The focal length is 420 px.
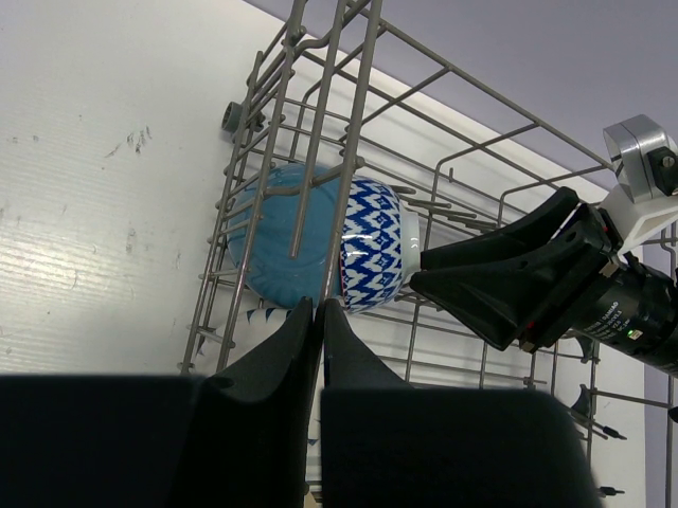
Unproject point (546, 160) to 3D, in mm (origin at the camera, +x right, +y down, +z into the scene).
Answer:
(320, -148, 632)

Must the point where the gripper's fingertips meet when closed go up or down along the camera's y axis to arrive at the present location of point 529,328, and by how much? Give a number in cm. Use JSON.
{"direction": "down", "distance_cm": 3.1}

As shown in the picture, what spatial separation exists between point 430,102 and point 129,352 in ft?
1.442

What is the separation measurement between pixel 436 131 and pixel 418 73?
0.074 m

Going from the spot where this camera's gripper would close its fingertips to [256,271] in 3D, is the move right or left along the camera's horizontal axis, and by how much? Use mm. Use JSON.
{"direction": "left", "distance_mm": 53}

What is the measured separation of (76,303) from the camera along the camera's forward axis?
317 millimetres

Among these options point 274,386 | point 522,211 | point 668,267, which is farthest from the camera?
point 668,267

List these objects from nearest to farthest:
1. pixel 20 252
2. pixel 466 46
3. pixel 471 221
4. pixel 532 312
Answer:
pixel 532 312 → pixel 20 252 → pixel 466 46 → pixel 471 221

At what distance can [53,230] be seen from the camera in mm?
315

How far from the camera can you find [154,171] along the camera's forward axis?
14.01 inches

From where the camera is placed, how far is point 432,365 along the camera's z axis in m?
0.460

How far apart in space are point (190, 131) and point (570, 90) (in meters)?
0.430

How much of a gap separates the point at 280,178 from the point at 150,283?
14.5cm

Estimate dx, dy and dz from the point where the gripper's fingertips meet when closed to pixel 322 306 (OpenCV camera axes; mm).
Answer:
(1, -2, -17)

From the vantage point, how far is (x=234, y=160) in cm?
36.3

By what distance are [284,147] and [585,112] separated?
389mm

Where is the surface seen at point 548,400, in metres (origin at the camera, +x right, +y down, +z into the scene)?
(0.017, 0.012, 0.033)

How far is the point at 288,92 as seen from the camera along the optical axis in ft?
1.405

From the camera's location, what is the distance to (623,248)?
0.812 feet

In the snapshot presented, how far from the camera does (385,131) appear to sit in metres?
0.482

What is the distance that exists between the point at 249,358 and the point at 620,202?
0.260 metres

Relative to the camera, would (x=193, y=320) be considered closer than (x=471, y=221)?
Yes

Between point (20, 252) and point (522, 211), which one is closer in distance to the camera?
point (20, 252)

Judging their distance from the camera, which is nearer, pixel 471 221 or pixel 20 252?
pixel 20 252

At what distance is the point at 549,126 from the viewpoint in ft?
1.190

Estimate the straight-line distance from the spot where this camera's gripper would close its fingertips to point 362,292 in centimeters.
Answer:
15.6

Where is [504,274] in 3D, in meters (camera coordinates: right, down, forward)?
(0.107, 0.012, 0.266)
